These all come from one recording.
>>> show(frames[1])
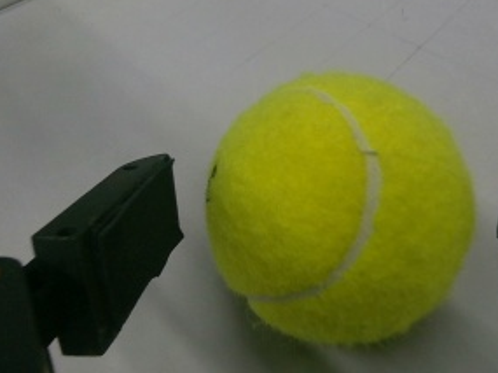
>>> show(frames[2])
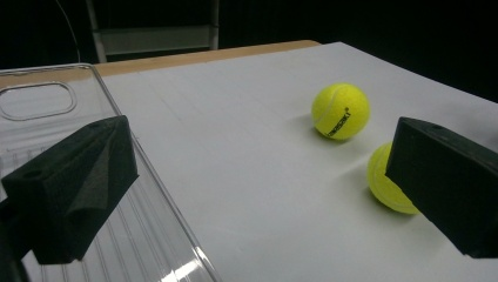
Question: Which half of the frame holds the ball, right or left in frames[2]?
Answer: right

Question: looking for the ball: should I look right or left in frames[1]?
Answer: right

